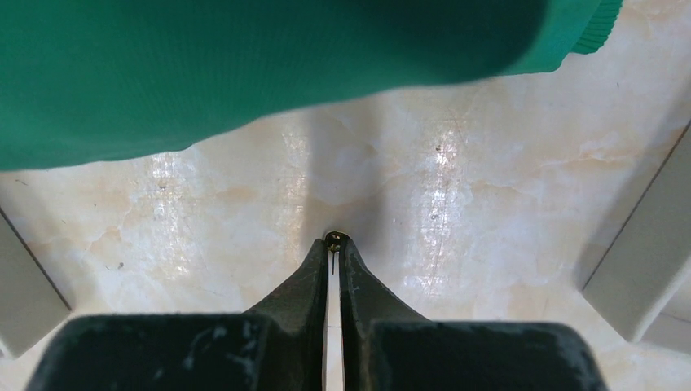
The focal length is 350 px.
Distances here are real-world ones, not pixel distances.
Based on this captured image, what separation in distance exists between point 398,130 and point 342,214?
0.133ft

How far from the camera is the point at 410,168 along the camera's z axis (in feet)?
0.45

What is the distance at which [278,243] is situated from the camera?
0.15m

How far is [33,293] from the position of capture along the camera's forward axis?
0.15 meters

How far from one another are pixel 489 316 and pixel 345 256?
0.272ft

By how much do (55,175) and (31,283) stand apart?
0.169ft

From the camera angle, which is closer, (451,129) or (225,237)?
(451,129)

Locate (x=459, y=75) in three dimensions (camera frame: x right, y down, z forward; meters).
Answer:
(0.037, -0.040, 0.115)

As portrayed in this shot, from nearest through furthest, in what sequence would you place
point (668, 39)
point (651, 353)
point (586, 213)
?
1. point (668, 39)
2. point (586, 213)
3. point (651, 353)

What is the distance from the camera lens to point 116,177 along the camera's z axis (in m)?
0.14

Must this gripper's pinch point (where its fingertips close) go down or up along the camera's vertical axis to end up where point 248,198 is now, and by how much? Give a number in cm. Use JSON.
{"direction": "up", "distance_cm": 2.0}

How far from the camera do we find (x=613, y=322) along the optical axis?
0.13m

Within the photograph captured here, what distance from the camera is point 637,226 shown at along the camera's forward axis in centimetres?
13.6

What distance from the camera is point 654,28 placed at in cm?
11.7

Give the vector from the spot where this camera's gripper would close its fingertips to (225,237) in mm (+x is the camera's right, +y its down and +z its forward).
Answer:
(-48, -3, 3)

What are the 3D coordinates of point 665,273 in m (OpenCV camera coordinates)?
(0.112, 0.026, 0.122)

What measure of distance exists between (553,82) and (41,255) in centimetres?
22.7

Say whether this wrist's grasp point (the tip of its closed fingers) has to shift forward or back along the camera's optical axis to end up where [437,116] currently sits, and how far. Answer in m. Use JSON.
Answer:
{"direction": "back", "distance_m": 0.019}

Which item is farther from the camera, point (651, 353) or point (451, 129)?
point (651, 353)

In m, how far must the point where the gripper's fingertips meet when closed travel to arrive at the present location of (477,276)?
0.06

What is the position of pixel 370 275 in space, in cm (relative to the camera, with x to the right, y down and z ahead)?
(0.7, 2.3, 10.2)

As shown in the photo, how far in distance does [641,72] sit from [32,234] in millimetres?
254

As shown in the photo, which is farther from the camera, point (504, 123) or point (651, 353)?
point (651, 353)

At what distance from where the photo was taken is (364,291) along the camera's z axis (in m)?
0.09

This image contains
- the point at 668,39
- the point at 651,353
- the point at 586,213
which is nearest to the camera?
the point at 668,39

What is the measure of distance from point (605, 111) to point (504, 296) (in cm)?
8.4

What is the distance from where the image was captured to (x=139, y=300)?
0.17m
